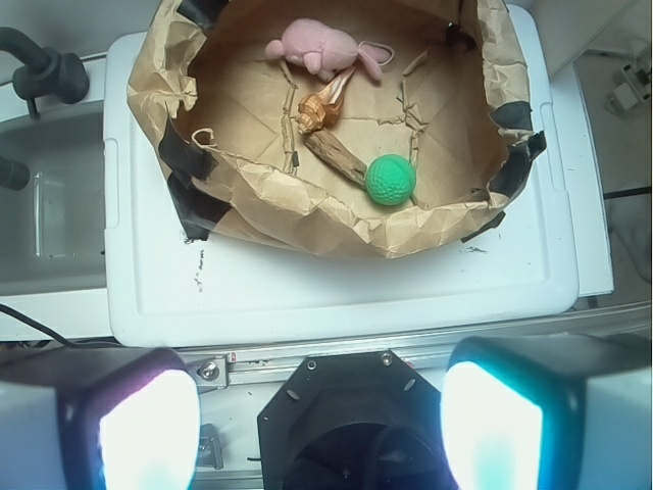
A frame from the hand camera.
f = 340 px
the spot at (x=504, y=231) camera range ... 28 cm
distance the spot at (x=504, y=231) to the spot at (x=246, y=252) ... 22 cm
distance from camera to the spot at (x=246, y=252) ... 28 cm
